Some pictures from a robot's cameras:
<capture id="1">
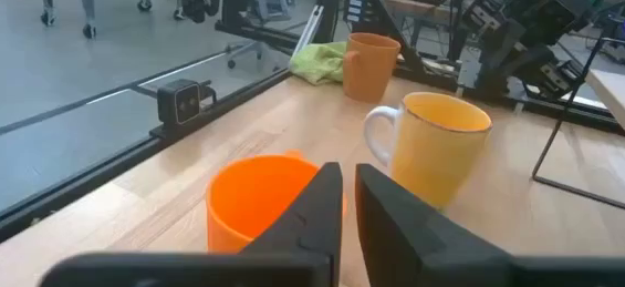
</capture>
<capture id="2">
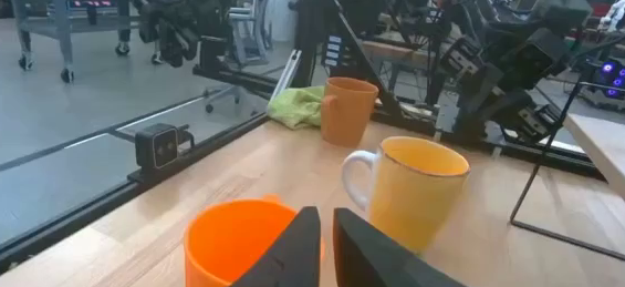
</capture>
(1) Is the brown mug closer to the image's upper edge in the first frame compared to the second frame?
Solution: yes
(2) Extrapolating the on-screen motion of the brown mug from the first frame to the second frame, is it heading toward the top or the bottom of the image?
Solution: the bottom
